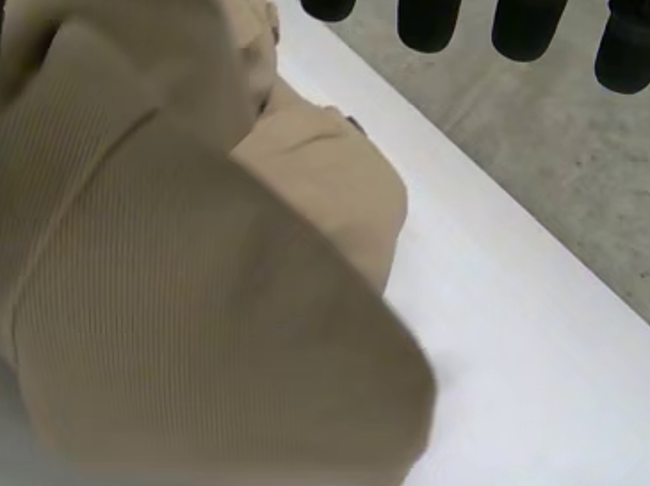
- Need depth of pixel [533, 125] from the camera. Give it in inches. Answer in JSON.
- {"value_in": 23.8}
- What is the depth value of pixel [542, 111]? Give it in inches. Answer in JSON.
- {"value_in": 23.6}
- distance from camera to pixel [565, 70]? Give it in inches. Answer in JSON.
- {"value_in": 23.2}
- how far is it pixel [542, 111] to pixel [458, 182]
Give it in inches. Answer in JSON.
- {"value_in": 4.5}
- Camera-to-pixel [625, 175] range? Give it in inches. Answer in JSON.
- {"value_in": 22.4}
